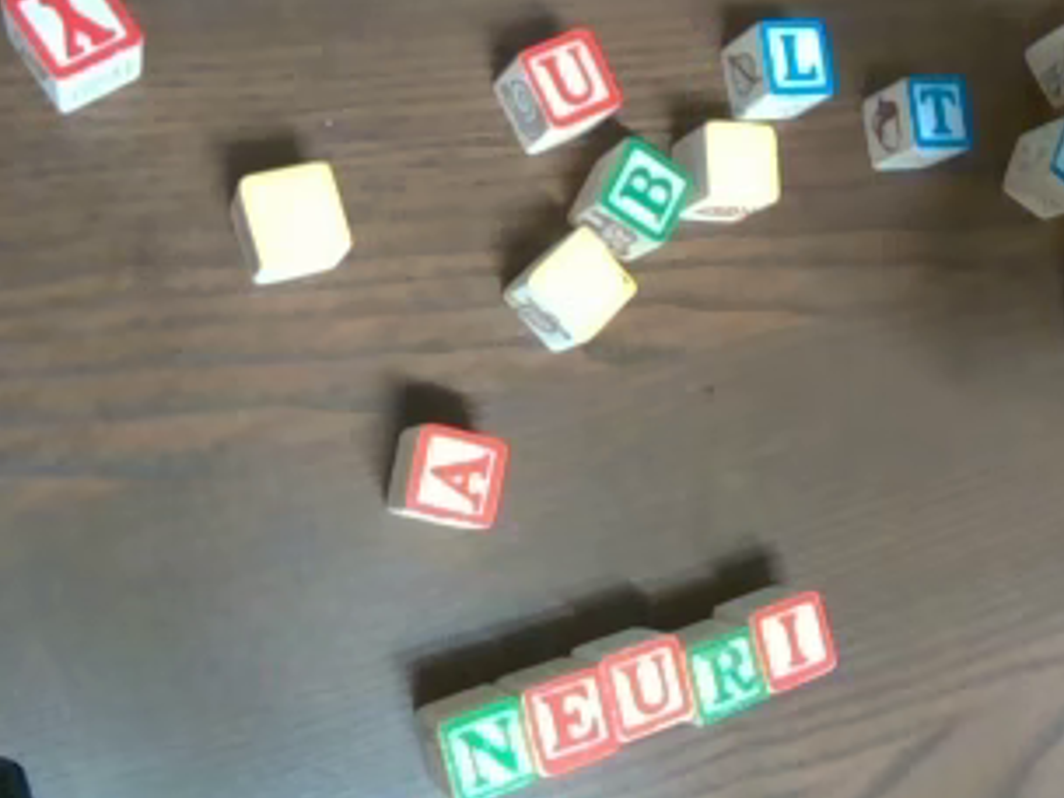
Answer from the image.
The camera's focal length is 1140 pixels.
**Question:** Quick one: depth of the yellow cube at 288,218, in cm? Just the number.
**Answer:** 36.4

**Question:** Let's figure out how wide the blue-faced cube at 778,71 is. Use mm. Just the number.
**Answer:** 42

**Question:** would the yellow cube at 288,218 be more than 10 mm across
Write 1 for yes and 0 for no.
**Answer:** 1

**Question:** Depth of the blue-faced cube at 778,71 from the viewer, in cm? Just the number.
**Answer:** 43.6

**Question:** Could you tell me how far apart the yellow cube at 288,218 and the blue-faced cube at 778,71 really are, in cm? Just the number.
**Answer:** 19.7

